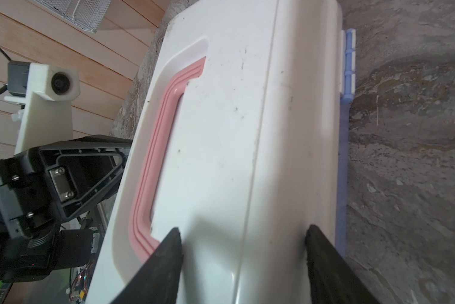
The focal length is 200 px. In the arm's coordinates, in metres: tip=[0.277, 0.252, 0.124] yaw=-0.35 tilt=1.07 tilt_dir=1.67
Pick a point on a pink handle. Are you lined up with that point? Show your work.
Pink handle: at (142, 242)
Going straight down, the gripper lands at: (237, 238)
Error right in the picture ≈ -0.067 m
Error up in the picture ≈ -0.003 m
Picture right, in the arm's axes = (cos(yaw), sin(yaw)) = (cos(-0.35), sin(-0.35)) = (0.939, -0.343)
Picture up, in the arm's axes = (-sin(yaw), cos(yaw)) = (0.343, 0.939)
Move = error right * picture right + error up * picture up = -0.067 * (0.939, -0.343) + (-0.003) * (0.343, 0.939) = (-0.064, 0.020) m
New position = tip + move = (0.277, 0.252) + (-0.064, 0.020) = (0.213, 0.272) m
Distance to move = sqrt((-0.064)^2 + 0.020^2) = 0.067 m
Lined up (within 0.02 m)? 0.067 >= 0.02, so no
